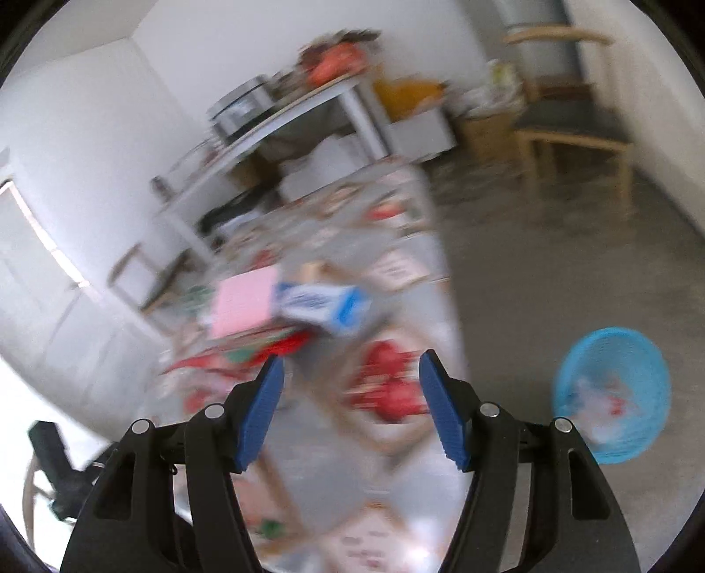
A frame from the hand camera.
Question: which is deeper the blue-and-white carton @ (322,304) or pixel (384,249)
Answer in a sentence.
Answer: Comparing pixel (384,249) and the blue-and-white carton @ (322,304), the more distant object is pixel (384,249).

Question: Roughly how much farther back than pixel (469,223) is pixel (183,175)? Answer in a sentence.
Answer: Relative to the camera, pixel (183,175) is deeper than pixel (469,223) by 16.8 cm.

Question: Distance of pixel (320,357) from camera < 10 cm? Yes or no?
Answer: no

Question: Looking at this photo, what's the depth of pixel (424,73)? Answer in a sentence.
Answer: Relative to the camera, pixel (424,73) sits at a depth of 147.4 cm.

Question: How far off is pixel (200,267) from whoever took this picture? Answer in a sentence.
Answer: The z-distance from the camera to pixel (200,267) is 155.0 cm.

